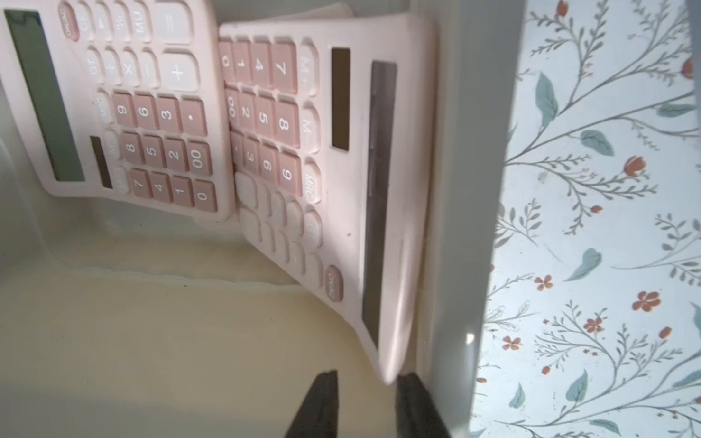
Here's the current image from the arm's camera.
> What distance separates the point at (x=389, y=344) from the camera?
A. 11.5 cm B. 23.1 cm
A.
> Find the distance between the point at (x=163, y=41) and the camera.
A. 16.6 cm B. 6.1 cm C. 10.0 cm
A.
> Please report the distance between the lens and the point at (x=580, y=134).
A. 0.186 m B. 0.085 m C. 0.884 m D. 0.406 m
A.
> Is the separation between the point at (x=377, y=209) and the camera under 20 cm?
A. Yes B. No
A.
